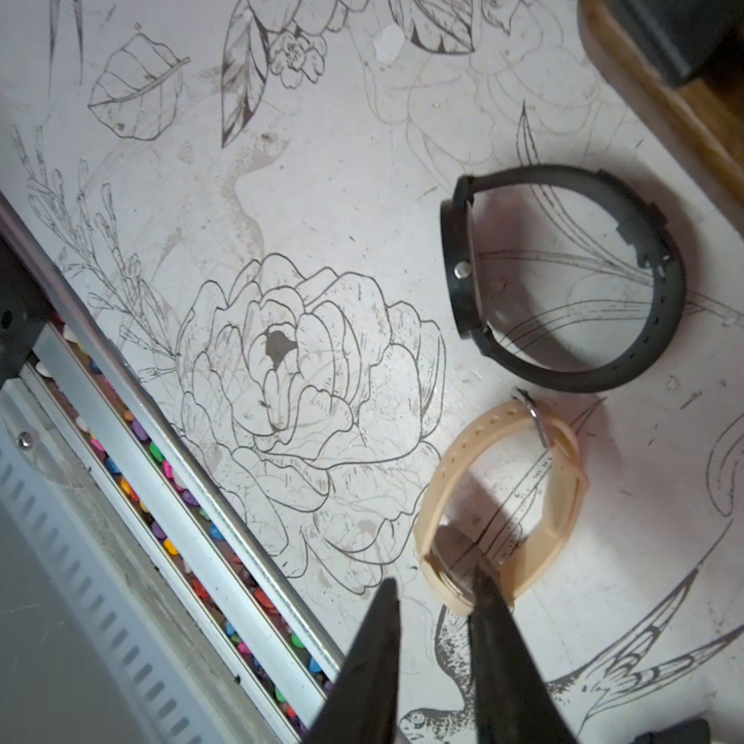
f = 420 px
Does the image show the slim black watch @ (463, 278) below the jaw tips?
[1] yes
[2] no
2
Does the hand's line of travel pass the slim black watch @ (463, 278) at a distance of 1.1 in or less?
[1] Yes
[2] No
2
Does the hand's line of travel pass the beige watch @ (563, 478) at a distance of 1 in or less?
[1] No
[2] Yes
1
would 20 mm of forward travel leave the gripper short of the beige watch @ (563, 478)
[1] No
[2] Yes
2
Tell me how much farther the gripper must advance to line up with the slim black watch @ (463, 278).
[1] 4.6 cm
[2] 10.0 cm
1
